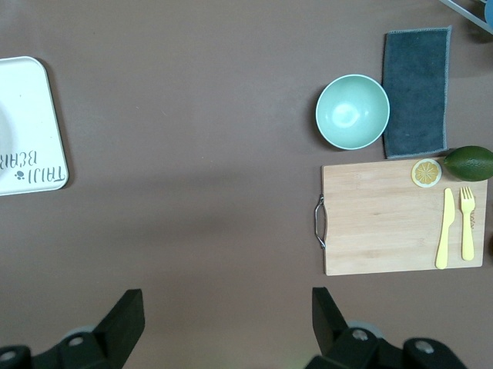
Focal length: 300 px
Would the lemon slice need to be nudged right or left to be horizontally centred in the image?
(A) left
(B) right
(A)
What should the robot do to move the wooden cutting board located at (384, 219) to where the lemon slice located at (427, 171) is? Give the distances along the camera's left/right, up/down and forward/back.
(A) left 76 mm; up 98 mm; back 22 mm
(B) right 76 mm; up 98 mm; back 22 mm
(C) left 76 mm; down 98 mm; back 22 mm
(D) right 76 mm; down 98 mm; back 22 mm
(B)
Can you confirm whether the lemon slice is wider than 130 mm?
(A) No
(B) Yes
(A)
